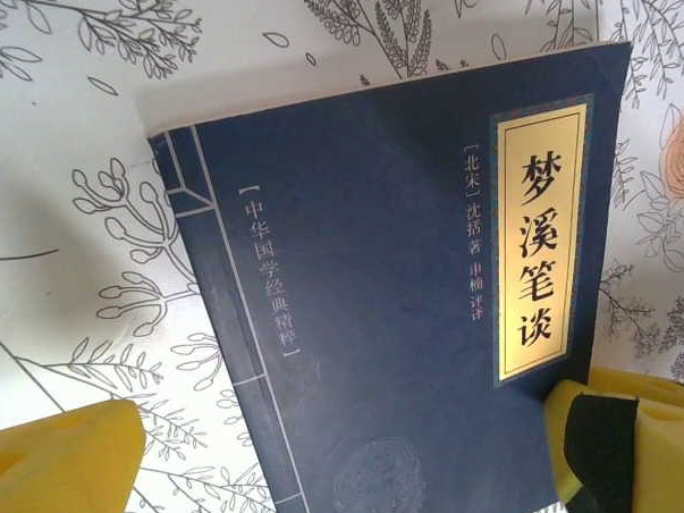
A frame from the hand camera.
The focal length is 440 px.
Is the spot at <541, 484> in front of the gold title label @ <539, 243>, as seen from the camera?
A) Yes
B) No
B

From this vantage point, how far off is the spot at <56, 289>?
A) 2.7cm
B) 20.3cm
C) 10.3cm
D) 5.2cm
C

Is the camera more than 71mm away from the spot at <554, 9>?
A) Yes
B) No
A

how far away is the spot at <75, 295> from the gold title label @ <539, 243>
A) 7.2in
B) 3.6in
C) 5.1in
C

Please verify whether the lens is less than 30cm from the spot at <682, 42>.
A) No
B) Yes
B

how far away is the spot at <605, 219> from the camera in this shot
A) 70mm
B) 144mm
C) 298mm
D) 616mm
B

